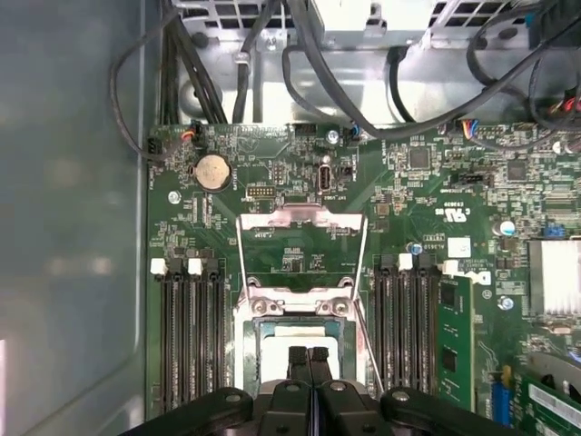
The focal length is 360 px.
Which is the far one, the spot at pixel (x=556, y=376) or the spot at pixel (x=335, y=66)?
spot at pixel (x=335, y=66)
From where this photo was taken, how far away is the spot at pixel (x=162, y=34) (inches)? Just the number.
9.1
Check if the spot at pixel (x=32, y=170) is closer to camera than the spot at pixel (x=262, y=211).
Yes
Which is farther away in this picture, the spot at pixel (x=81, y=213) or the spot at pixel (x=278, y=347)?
spot at pixel (x=278, y=347)
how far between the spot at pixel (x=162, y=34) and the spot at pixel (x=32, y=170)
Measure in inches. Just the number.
6.0
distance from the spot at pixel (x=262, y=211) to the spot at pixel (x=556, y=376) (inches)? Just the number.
6.6
